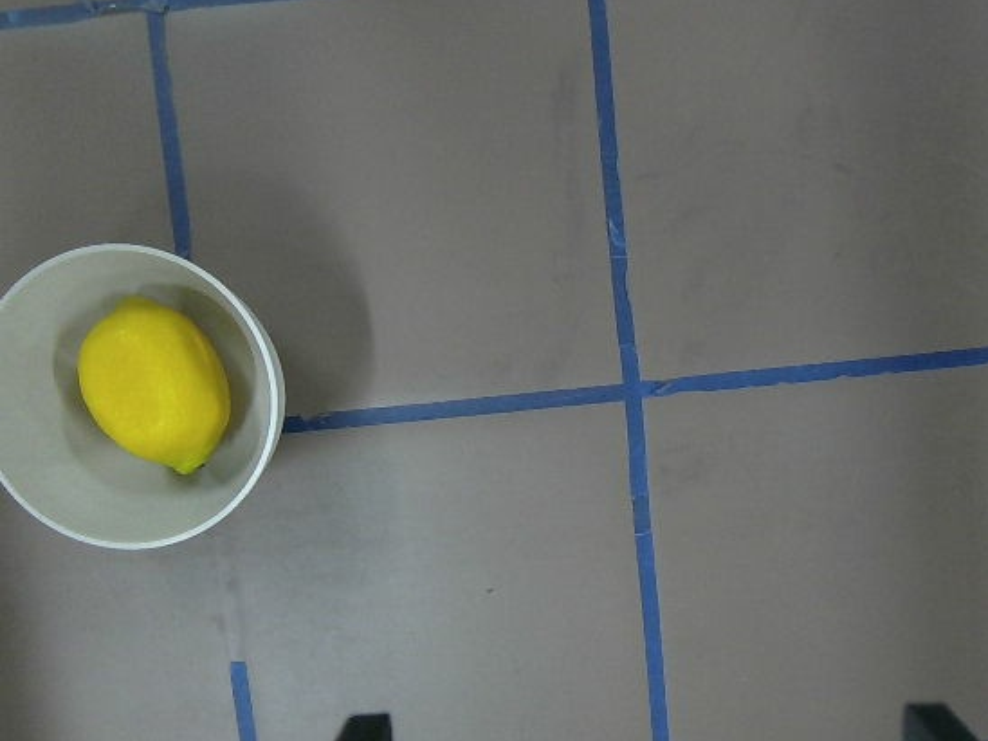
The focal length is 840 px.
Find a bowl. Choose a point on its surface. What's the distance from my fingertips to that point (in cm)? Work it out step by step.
Where the fingertips would meet: pixel (642, 727), depth ≈ 16.0 cm
Bowl: pixel (54, 503), depth ≈ 42.9 cm
Ahead = object depth - fingertip depth = 42.9 - 16.0 = 26.9 cm
Right of the fingertips ≈ -28.2 cm
Down from the fingertips ≈ -1.7 cm
Straight-line distance = √(ahead² + right² + down²) = √(26.9² + (-28.2)² + (-1.7)²) = 39.0 cm
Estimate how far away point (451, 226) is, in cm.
47.5
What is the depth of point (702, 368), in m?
0.486
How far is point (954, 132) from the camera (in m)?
0.475
